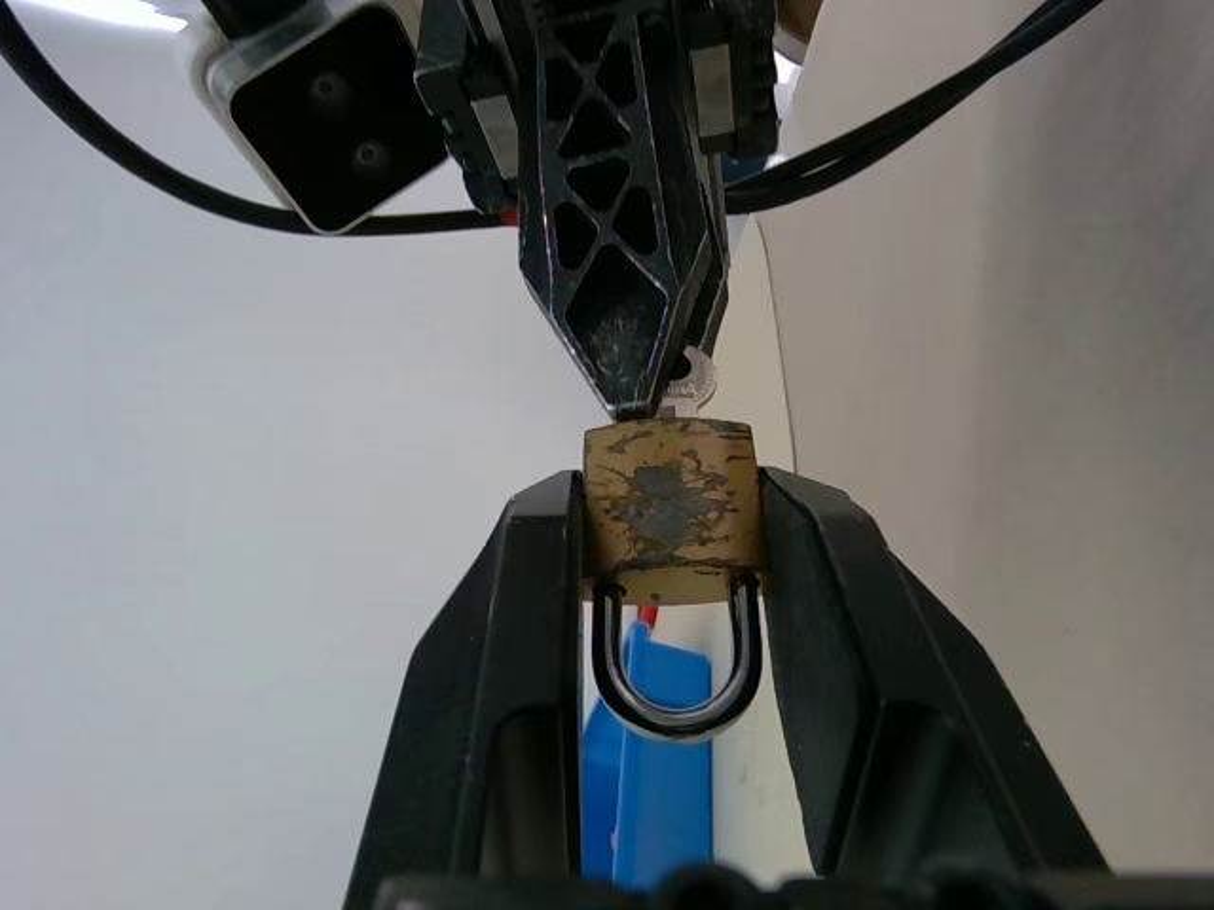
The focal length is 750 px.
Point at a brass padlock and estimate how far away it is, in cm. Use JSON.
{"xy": [672, 484], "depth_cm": 9.4}
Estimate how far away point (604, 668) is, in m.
0.094
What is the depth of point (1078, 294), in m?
0.227
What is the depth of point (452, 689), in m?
0.063
